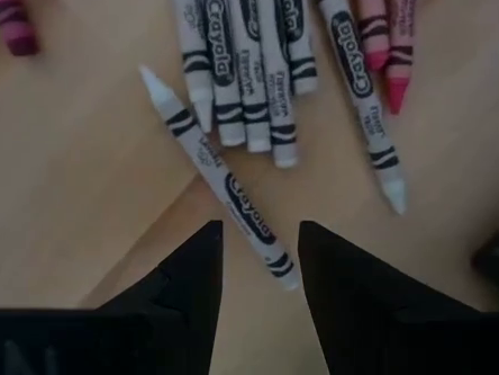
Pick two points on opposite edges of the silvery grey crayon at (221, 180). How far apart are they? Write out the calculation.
Real size: about 9.4 cm
Opposite edges: (141, 67), (296, 287)
Apparent size = sqrt((296 - 141)^2 + (287 - 67)^2) = 269 px
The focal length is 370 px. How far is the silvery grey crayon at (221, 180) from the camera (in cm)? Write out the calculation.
Distance = focal length * real size / apparent size = 370 * 9.4 / 269 = 12.9 cm
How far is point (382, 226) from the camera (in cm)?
13.8
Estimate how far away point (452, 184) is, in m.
0.14
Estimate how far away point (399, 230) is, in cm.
13.9
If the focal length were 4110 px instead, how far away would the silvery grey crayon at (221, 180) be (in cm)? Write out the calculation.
Distance = focal length * real size / apparent size = 4110 * 9.4 / 269 = 143.6 cm
